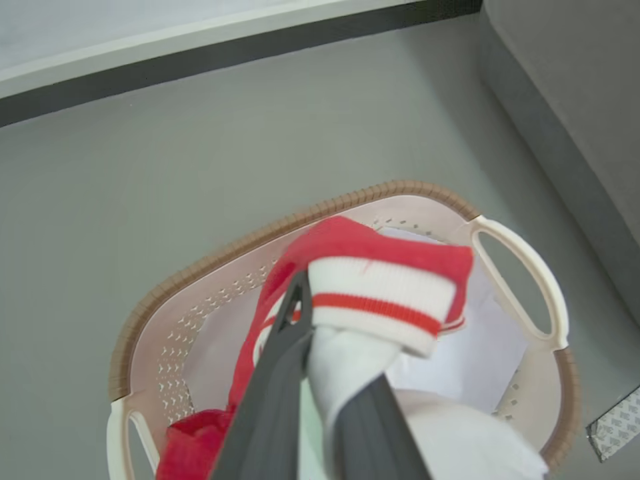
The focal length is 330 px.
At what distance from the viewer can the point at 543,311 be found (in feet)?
1.378

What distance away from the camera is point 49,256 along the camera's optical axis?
35.9cm

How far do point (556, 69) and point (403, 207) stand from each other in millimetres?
250

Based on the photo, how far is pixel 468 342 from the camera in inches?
12.03

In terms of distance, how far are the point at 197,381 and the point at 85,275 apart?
197mm

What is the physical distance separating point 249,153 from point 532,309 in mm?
423

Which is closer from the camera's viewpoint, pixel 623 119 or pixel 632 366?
pixel 623 119

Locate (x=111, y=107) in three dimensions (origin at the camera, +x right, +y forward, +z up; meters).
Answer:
(-0.284, 0.433, 0.181)

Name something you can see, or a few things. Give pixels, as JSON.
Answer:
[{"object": "basket", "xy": [523, 267]}]

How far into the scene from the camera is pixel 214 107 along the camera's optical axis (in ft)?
1.488

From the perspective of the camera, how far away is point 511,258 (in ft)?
1.414

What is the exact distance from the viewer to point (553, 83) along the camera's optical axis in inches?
14.40

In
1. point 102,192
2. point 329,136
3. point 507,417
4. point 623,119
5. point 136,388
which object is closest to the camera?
point 136,388

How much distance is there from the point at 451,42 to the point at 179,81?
438 millimetres

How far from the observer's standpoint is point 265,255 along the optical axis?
0.247 meters

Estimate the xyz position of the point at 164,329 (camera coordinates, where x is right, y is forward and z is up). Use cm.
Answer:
(-11.3, 22.9, -6.5)

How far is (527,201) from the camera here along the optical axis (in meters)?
0.463

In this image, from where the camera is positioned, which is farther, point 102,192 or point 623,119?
point 102,192
